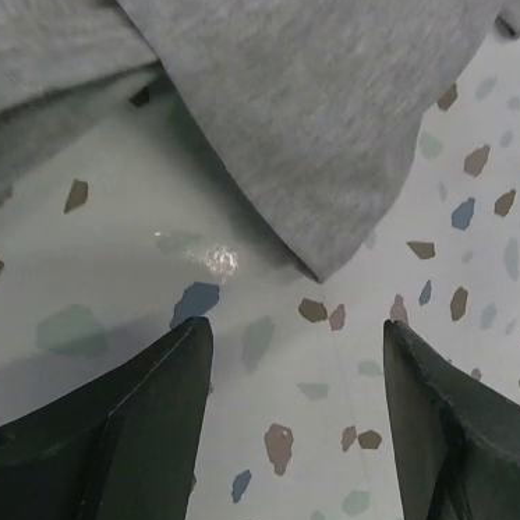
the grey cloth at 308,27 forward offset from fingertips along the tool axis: 0.067 metres
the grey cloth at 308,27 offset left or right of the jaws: 0.004 metres to the right
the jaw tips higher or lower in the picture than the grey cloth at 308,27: lower
